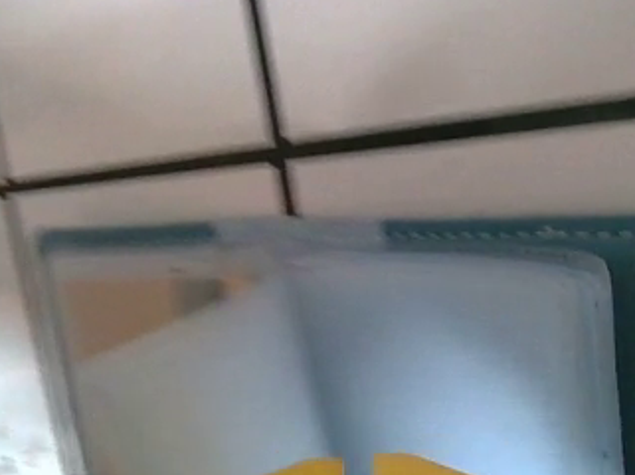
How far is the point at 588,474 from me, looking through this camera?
The point at 588,474 sits about 11.8 cm away.

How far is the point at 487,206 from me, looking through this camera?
The point at 487,206 sits about 12.2 cm away.

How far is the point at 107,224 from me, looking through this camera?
The point at 107,224 sits about 18.6 cm away.

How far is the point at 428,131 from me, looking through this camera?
The point at 428,131 sits about 12.6 cm away.

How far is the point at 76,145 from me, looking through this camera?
The point at 76,145 sits about 18.7 cm away.

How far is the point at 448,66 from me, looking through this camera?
The point at 448,66 sits about 12.1 cm away.

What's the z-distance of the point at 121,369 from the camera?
Close to 19.2 cm.

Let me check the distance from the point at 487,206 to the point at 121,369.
Approximately 10.8 cm.

